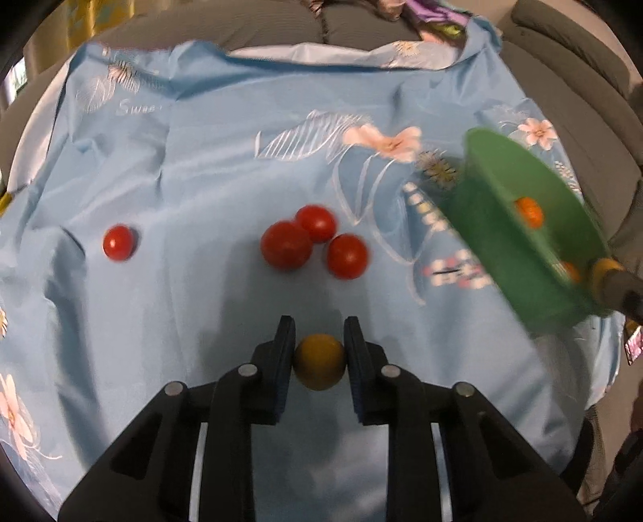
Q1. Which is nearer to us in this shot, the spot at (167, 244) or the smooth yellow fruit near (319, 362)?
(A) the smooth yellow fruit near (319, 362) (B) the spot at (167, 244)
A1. A

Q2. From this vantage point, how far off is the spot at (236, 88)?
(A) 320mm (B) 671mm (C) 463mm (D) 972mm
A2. A

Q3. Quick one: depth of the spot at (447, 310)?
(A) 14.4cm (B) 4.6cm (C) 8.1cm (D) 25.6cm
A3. A

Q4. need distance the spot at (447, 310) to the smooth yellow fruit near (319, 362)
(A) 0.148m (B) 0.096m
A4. B

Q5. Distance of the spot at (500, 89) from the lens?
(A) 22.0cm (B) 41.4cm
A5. B

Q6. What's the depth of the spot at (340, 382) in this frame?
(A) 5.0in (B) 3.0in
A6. A

